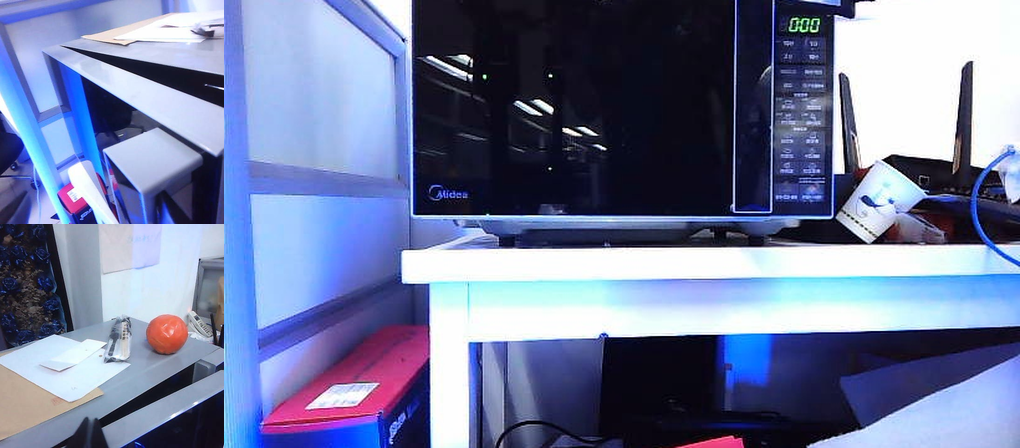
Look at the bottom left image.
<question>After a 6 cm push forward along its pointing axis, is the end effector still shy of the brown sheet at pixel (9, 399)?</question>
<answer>yes</answer>
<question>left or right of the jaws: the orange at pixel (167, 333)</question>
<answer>right</answer>
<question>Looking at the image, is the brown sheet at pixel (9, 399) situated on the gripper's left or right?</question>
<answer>left</answer>
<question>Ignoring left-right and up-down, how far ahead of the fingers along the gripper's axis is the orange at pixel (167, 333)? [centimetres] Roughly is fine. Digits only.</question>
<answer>26</answer>
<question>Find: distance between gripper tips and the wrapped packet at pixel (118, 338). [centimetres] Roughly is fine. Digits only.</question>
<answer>36</answer>
